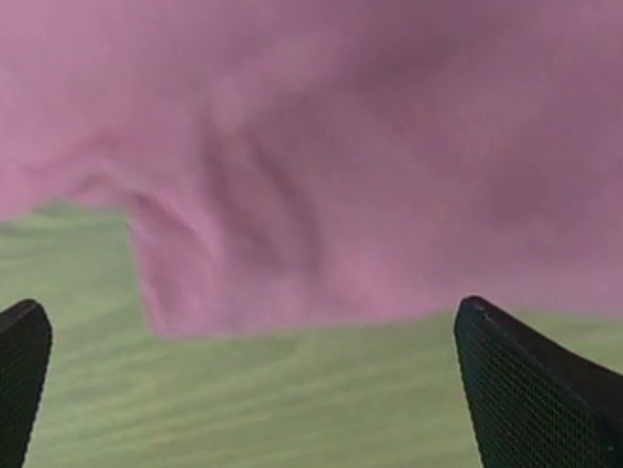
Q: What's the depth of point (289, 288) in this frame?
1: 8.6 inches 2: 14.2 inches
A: 1
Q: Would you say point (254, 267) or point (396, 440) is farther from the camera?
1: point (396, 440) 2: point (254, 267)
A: 1
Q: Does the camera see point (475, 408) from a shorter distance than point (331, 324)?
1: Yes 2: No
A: 1
